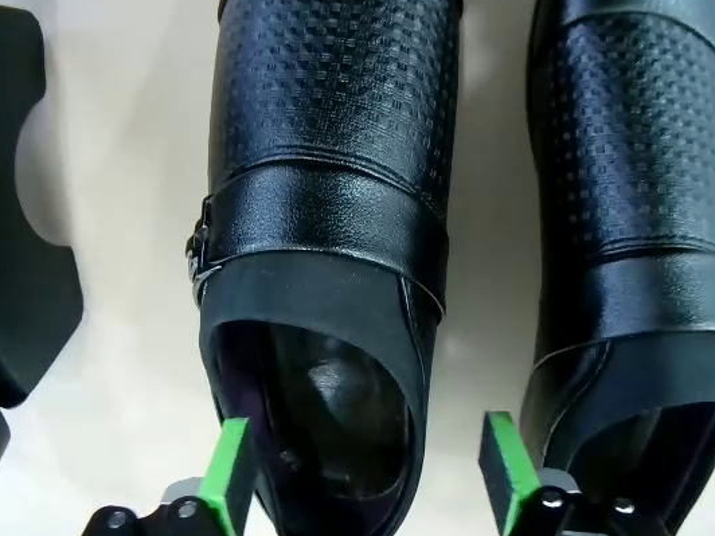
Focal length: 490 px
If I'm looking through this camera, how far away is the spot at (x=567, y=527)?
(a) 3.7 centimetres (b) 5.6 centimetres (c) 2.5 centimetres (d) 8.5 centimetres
d

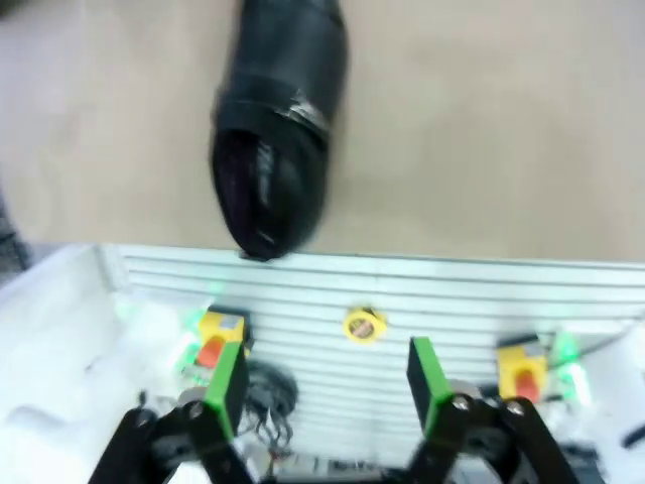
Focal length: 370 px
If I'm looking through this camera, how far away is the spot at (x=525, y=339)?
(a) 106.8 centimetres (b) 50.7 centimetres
b

